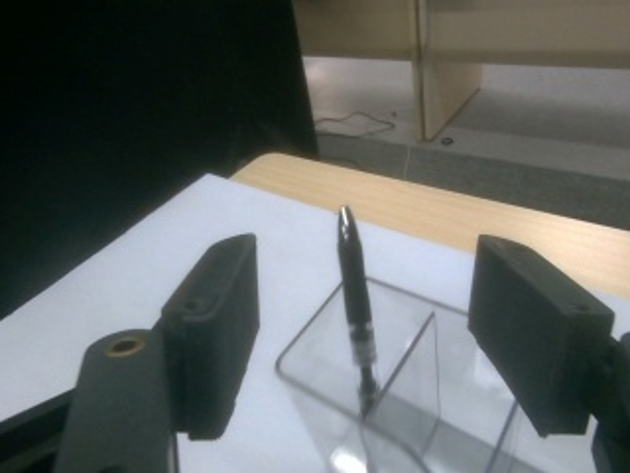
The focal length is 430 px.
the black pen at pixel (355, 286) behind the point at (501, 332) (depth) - 106 mm.
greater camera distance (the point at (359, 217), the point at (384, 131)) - The point at (384, 131).
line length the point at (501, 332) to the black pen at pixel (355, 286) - 108 mm.
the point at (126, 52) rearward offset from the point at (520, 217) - 427 mm.
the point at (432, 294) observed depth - 316 mm.
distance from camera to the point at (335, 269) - 358 mm.
